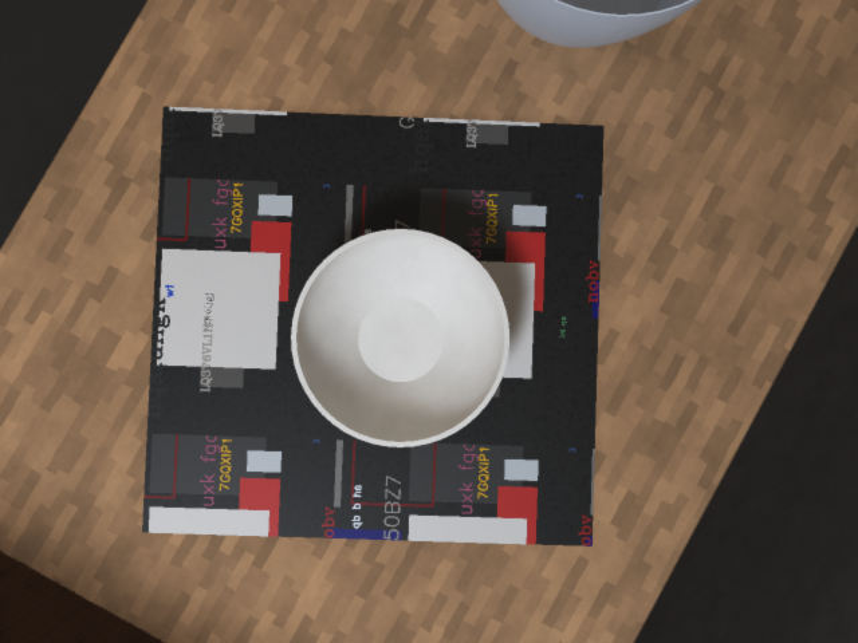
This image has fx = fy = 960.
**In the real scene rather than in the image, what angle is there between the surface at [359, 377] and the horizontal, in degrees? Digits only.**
41

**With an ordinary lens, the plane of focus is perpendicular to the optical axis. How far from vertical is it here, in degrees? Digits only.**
87

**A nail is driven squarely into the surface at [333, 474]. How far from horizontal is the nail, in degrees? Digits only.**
90

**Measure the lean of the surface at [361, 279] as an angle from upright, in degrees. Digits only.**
43

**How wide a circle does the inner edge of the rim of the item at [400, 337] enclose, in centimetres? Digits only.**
17.4

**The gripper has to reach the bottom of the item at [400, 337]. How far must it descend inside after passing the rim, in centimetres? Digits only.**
6.6

